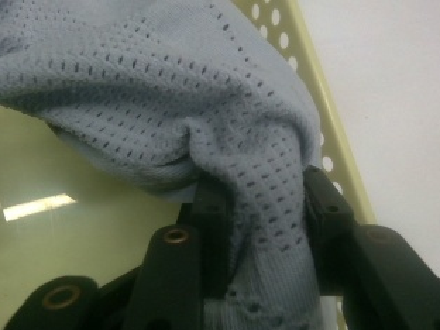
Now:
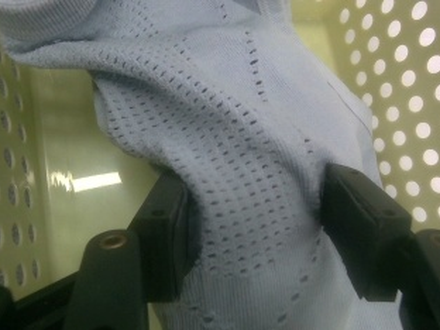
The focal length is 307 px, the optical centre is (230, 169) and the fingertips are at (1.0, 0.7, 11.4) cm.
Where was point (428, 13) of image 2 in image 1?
[280, 20]
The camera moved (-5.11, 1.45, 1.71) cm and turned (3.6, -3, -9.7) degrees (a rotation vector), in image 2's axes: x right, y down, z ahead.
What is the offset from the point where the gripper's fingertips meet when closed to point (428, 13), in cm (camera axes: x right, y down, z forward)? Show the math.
Match in image 1: (280, 20)
Lens distortion: small
Without the rotation = (280, 20) rotated by (-3.6, 3, 9.7) degrees = (318, 53)
Parallax in x = 318 - 428 = -110 px
Pixels from centre = 318 - 230 = 88 px
Depth = (focal length · move right - pixels from centre · move ahead) / parallax = (307 · (-5.11) - 88 · 1.71) / (-110) = (-1568.77 - 150.48) / (-110) = -1719.25 / (-110) = 15.6 cm
Right of the camera ≈ 10.2 cm
Down from the camera ≈ -8.0 cm
Offset = (right, down, depth) - fingertips = (10.2, -8.0, 15.6) - (1.0, 0.7, 11.4) = (9.2, -8.7, 4.2) cm
Between the fingers? no
